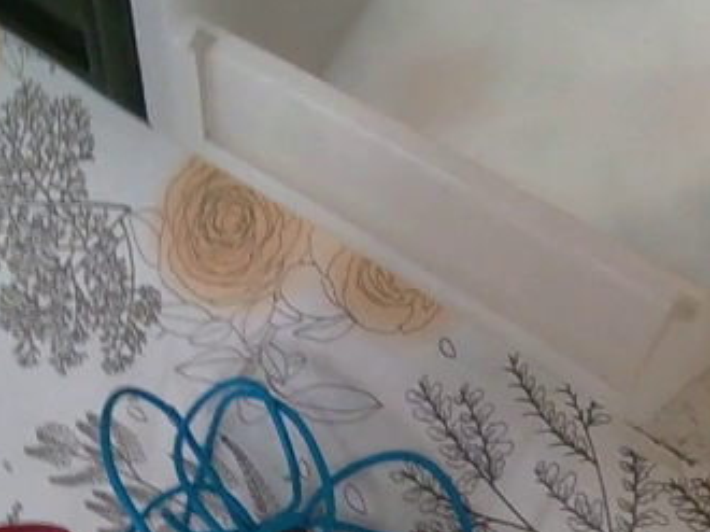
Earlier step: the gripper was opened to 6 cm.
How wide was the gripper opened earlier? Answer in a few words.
6 cm

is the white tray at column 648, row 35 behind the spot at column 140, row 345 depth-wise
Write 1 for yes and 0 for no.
0

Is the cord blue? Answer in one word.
Yes

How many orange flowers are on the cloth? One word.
Two

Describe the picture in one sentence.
A white plastic container sits on a white cloth printed with flowers and plants, with a looped blue cord in front of it.

